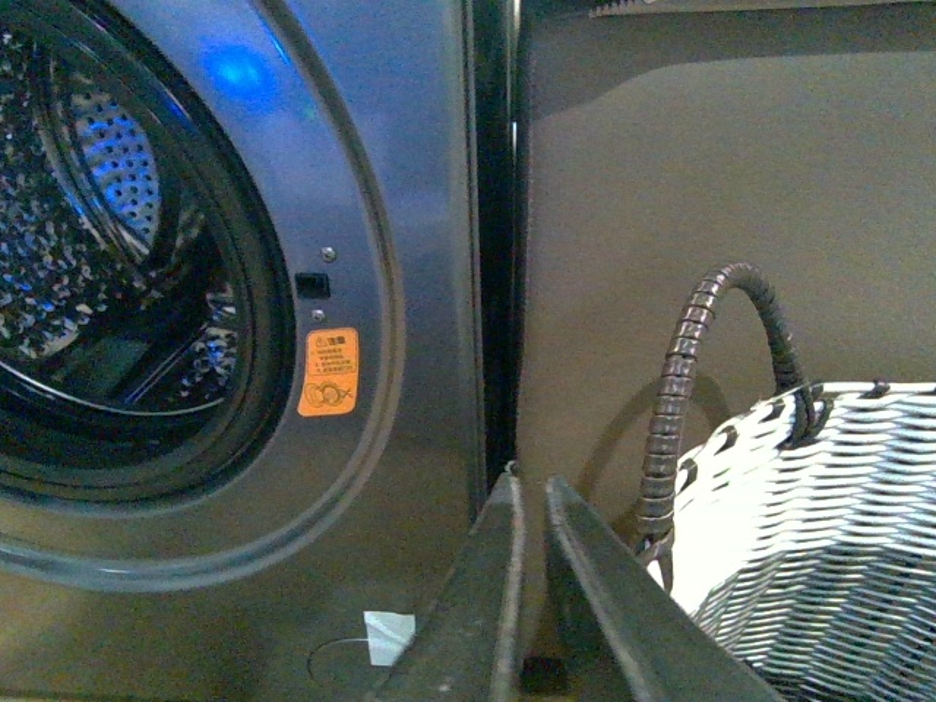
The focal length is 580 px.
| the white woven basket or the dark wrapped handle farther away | The white woven basket. |
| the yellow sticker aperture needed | 1.3 in. |
